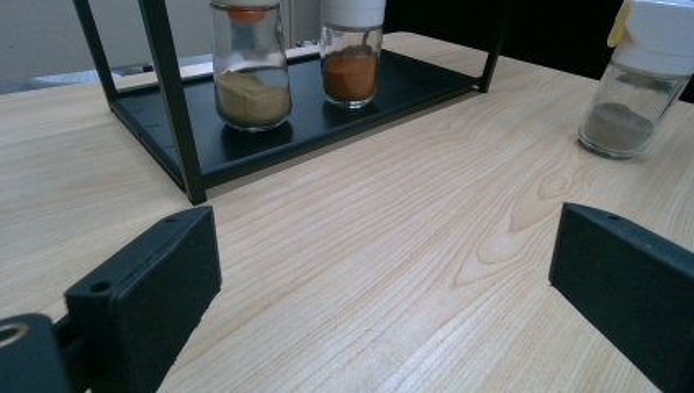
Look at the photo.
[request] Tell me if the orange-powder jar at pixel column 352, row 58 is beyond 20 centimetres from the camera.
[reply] yes
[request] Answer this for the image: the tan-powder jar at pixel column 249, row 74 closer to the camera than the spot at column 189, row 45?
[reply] yes
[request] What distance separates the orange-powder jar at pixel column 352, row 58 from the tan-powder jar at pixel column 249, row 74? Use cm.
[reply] ~11.0 centimetres
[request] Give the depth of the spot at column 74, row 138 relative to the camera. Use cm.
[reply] ~32.0 centimetres
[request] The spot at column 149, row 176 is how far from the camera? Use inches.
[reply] ~10.8 inches
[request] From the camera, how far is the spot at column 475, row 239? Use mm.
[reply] ~228 millimetres
